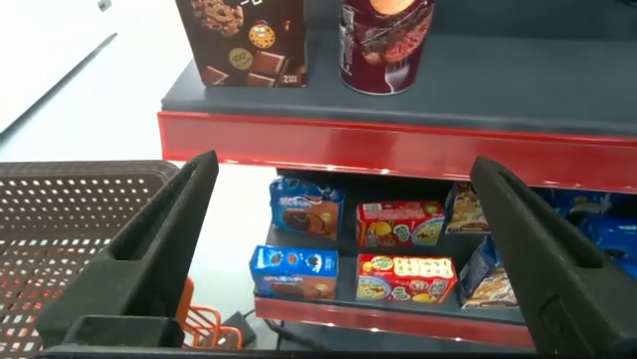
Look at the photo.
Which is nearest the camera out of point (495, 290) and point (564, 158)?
Point (564, 158).
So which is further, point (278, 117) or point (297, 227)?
Point (297, 227).
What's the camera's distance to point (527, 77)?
0.289 m.
